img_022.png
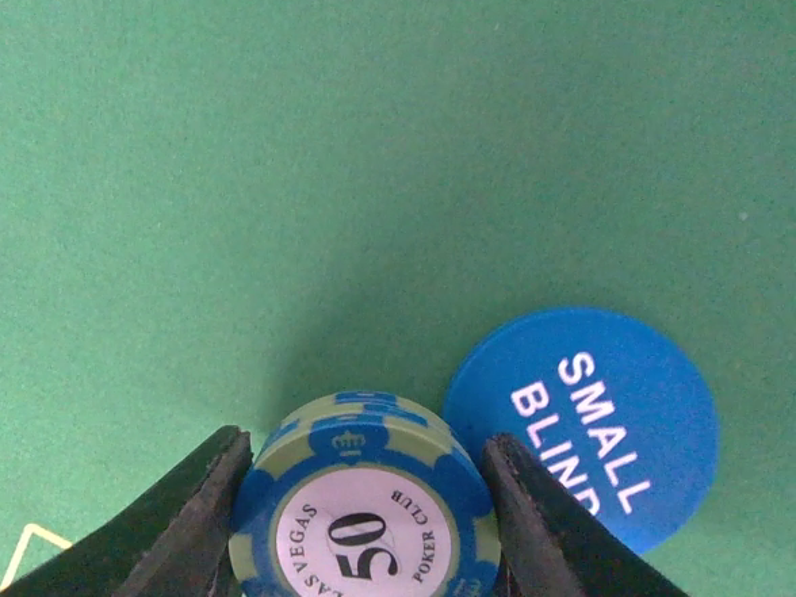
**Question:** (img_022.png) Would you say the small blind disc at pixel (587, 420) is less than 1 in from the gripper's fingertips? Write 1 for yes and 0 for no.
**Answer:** 0

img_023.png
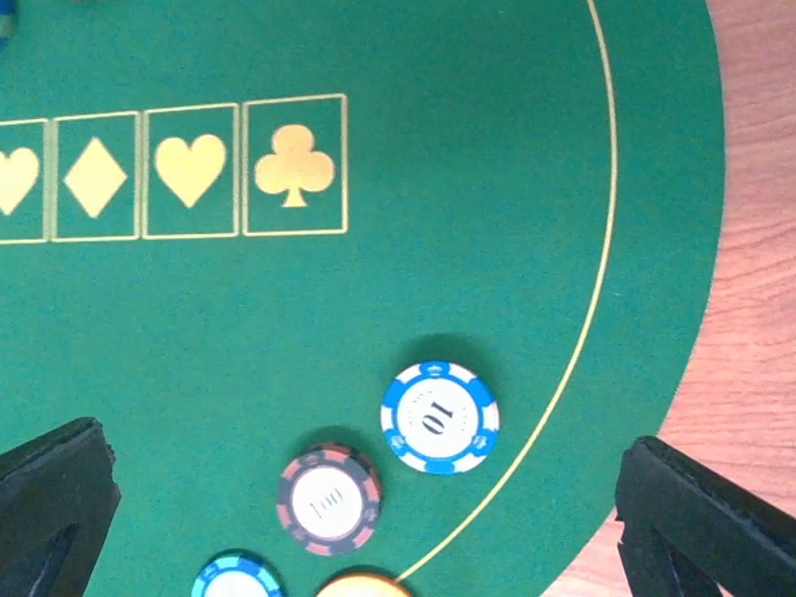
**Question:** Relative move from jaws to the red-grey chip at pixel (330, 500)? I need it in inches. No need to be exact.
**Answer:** left by 1; down by 4; forward by 3

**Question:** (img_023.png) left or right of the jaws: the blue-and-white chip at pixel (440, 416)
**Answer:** right

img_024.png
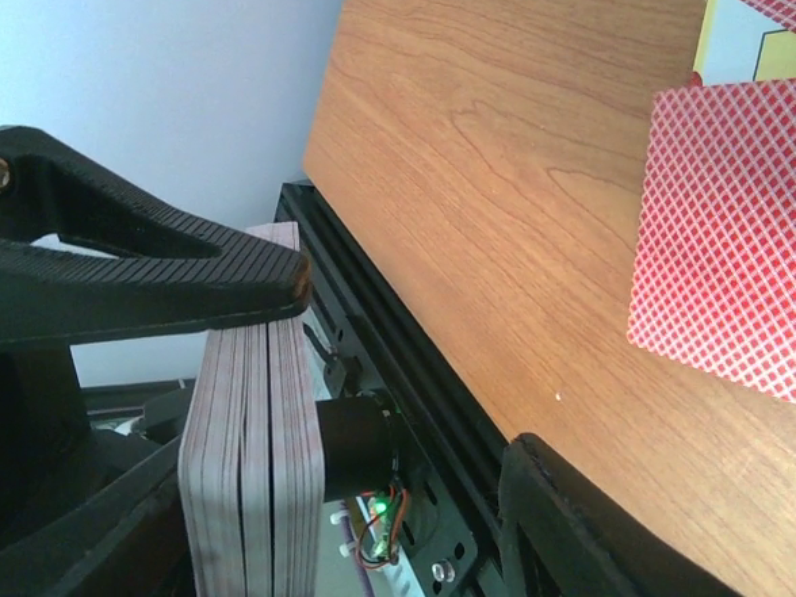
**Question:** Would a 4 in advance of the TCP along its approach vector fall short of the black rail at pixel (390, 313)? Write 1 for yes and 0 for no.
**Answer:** 1

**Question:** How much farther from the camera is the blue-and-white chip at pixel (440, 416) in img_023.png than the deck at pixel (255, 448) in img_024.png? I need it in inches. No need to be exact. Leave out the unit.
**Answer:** 5

